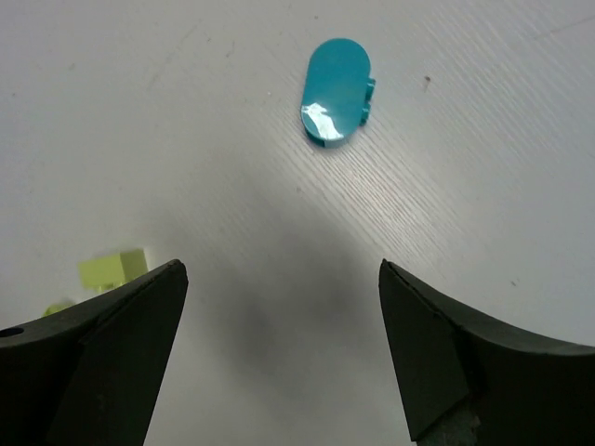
The distance from the fingertips to the teal rounded lego is 13.2 centimetres.
